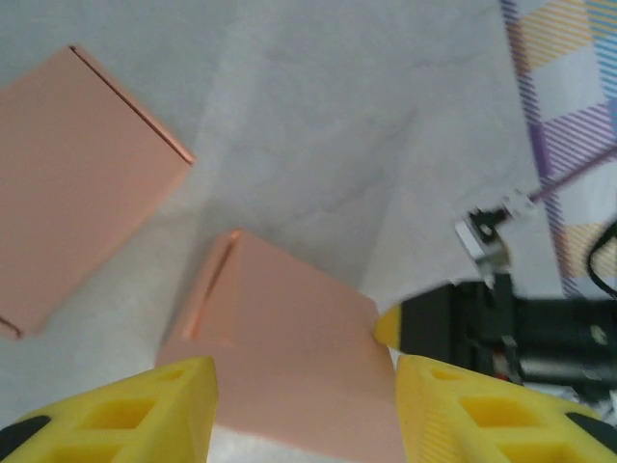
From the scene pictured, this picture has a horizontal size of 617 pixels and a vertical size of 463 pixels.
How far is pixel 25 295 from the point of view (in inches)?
8.20

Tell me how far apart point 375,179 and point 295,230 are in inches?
4.48

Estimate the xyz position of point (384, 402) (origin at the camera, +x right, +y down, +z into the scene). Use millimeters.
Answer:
(52, 109, 243)

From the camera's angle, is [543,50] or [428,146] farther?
[543,50]

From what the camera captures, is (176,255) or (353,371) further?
(176,255)

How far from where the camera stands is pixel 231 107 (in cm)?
32.9

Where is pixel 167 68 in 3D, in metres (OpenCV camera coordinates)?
(-0.110, -0.133, 0.303)

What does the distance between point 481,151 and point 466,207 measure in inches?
3.48

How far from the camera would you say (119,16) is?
28.8cm

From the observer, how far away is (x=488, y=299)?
0.757 ft

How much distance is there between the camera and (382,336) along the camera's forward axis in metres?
0.272

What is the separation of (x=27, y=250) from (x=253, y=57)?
0.242 meters

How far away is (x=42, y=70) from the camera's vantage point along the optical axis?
0.222 meters

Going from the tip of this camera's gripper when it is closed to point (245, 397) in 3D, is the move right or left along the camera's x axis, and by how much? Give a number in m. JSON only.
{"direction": "left", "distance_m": 0.029}

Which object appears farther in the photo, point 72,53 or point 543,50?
point 543,50

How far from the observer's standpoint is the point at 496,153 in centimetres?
52.2

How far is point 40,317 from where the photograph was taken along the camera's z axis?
0.695 ft

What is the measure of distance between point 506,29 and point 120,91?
0.580 m

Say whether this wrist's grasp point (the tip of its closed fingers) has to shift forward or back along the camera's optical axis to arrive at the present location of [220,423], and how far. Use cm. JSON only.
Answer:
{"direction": "forward", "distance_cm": 8.1}

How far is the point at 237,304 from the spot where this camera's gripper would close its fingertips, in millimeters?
134

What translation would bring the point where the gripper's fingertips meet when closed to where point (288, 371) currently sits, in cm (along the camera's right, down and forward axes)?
(-0.9, 4.3, 12.1)

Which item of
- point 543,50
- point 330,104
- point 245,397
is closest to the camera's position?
point 245,397

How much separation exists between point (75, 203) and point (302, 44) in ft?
0.859

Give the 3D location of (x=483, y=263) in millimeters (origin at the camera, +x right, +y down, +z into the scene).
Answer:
(129, 22, 270)

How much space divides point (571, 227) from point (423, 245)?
1.185 ft

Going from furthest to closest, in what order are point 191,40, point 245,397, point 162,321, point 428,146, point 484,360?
point 428,146
point 191,40
point 162,321
point 484,360
point 245,397

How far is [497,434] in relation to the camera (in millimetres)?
58
